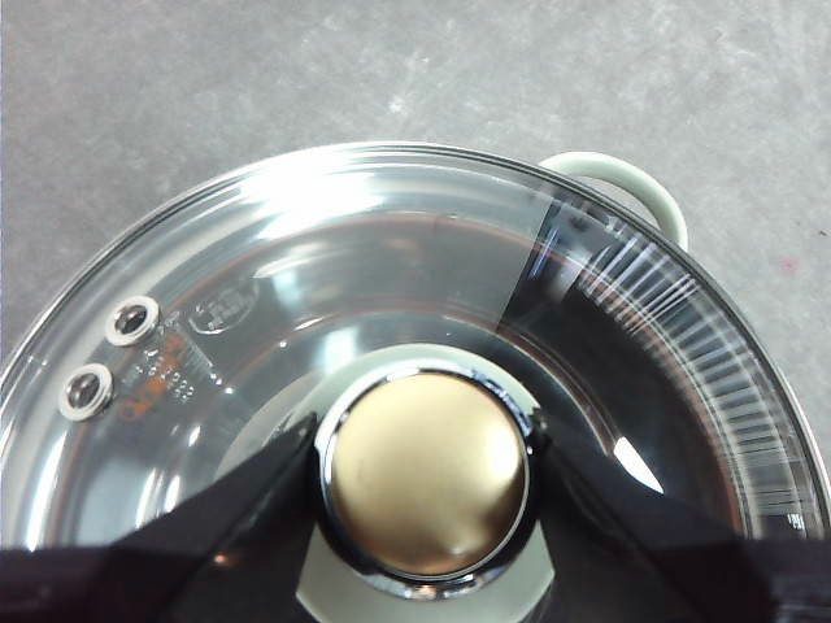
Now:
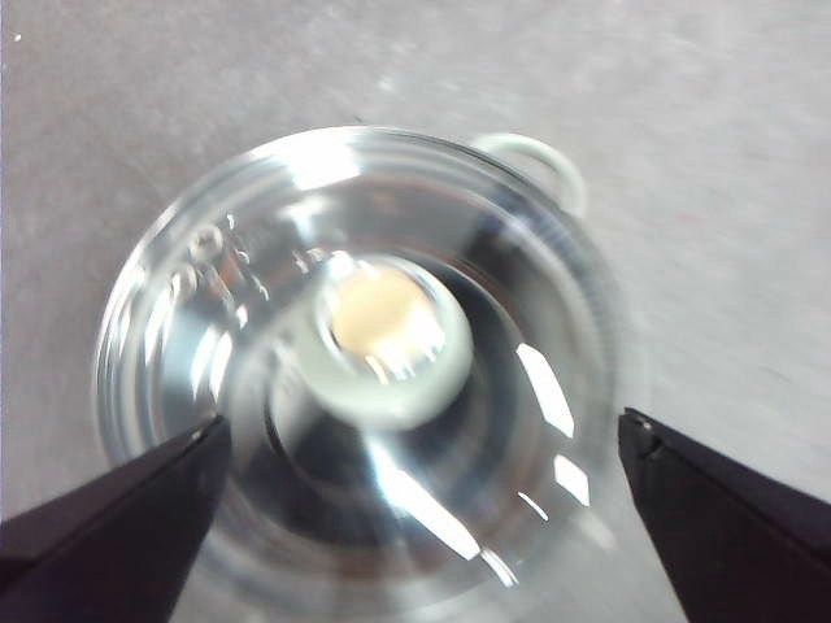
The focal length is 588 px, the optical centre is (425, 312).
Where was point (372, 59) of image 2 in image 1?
[379, 77]
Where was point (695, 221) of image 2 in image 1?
[790, 265]
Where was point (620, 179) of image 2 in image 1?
[691, 215]
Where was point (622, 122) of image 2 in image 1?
[687, 146]
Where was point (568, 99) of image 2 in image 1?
[619, 120]
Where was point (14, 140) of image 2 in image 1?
out of view
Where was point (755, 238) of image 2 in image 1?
out of view
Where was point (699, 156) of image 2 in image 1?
[785, 185]
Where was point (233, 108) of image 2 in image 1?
[208, 136]
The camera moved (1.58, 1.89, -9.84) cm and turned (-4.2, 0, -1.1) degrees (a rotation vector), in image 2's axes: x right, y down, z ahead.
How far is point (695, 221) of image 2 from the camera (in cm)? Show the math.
Same point in image 1: (790, 265)
Lens distortion: small
Corrected for the turn = (790, 265) rotated by (4.2, 0, 1.1) degrees = (794, 228)
Shift in x = 794 - 695 = 99 px
Pixels from centre = 794 - 425 = 369 px
Depth = (focal length * move right - pixels from centre * move ahead) / shift = (588 * 1.58 - 369 * (-9.84)) / 99 = (929.04 - (-3630.96)) / 99 = 4560 / 99 = 46.1 cm
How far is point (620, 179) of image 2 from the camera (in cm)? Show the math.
Same point in image 1: (691, 215)
Lens distortion: small
Corrected for the turn = (691, 215) rotated by (4.2, 0, 1.1) degrees = (697, 175)
Shift in x = 697 - 620 = 77 px
Pixels from centre = 697 - 425 = 272 px
Depth = (focal length * move right - pixels from centre * move ahead) / shift = (588 * 1.58 - 272 * (-9.84)) / 77 = (929.04 - (-2676.48)) / 77 = 3605.52 / 77 = 46.8 cm
